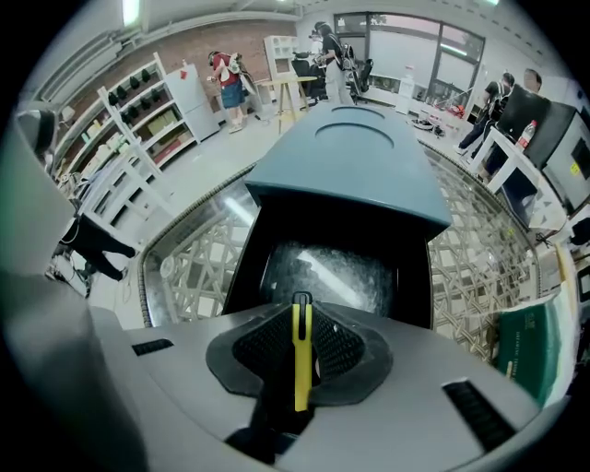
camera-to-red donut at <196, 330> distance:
No red donut visible.
camera depth of pixel <388, 296>:
105 millimeters.
box pixel:
<369, 170>
